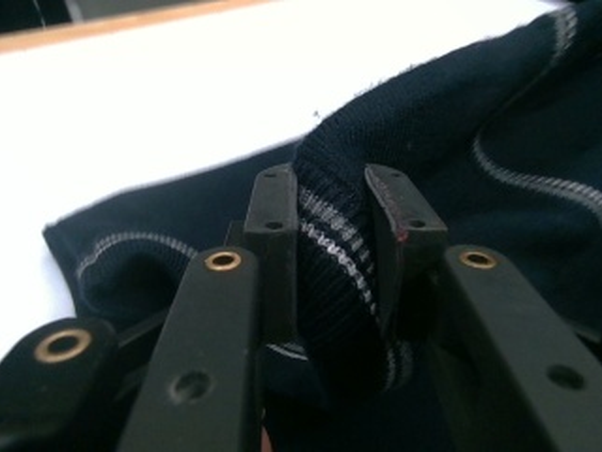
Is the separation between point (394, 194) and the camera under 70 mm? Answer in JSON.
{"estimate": false}
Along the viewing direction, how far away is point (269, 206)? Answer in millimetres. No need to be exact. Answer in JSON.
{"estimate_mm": 96}
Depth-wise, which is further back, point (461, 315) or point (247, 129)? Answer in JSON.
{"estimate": "point (247, 129)"}
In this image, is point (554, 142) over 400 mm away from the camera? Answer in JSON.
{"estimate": false}
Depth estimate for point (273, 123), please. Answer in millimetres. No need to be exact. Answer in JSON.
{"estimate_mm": 309}
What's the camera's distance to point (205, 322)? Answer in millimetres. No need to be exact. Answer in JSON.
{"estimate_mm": 62}
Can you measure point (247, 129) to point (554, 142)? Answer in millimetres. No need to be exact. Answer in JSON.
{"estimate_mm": 199}
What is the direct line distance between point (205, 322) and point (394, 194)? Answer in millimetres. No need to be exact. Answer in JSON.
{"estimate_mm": 58}
